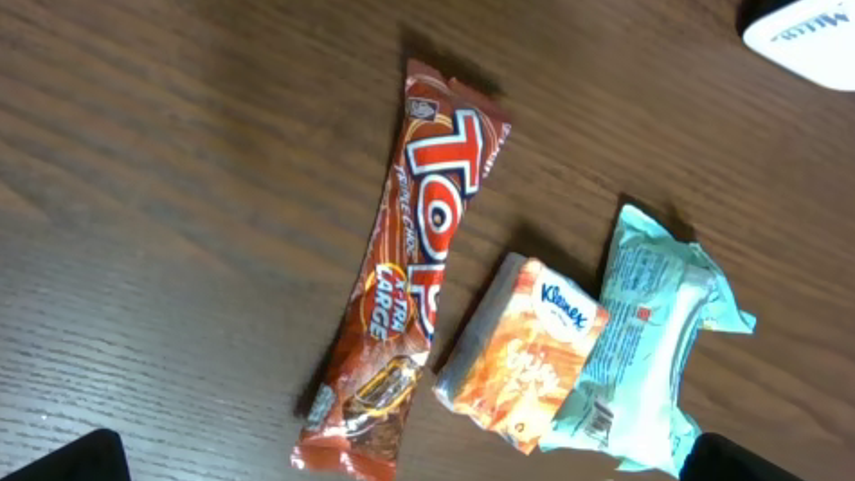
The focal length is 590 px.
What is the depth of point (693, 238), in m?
0.306
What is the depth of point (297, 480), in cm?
26.1
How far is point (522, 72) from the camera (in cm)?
26.5
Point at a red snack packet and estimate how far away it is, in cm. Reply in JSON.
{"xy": [454, 132], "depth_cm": 22.6}
